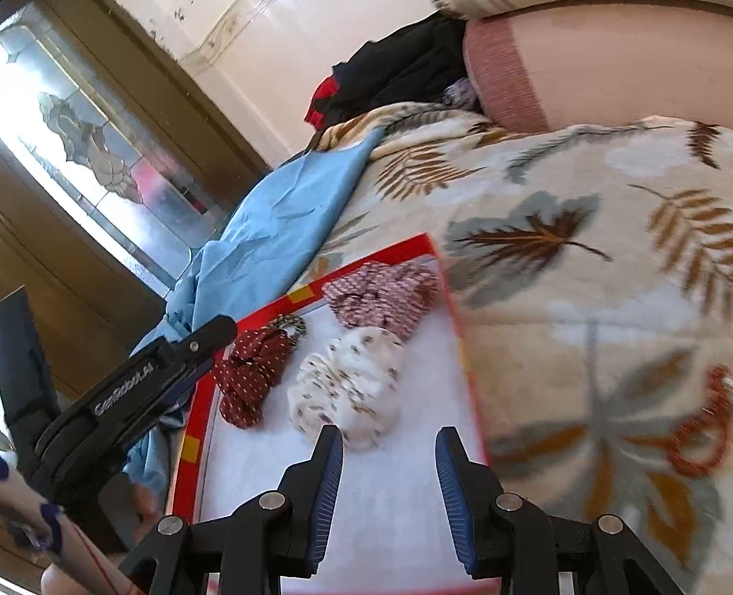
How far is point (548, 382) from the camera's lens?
0.178 metres

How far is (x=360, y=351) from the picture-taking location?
20.8 cm

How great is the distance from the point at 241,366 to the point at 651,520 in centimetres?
31.8

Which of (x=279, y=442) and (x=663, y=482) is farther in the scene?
(x=279, y=442)

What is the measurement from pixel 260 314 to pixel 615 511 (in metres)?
0.348

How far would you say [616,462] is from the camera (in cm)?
12.6

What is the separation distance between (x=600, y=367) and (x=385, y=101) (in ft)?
1.930

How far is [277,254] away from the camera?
48.6 centimetres

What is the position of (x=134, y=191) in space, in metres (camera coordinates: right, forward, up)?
(-0.706, 0.850, 0.349)

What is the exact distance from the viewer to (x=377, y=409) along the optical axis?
0.191 meters

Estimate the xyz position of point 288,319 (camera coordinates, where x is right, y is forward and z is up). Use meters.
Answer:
(-0.078, 0.341, -0.021)

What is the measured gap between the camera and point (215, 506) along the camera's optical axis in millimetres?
238

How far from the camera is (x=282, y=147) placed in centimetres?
118.5

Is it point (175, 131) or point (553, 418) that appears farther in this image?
point (175, 131)

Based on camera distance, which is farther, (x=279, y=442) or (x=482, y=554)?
(x=279, y=442)

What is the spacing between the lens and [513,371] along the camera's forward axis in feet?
0.642

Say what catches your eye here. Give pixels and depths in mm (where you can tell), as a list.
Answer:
- orange-red bead bracelet [702, 433]
- pink-and-white scrunchie [382, 291]: 256 mm
- white patterned scrunchie [349, 389]: 201 mm
- dark red scrunchie [250, 377]: 276 mm
- leaf-print blanket [590, 195]: 256 mm

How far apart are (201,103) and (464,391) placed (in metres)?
1.227
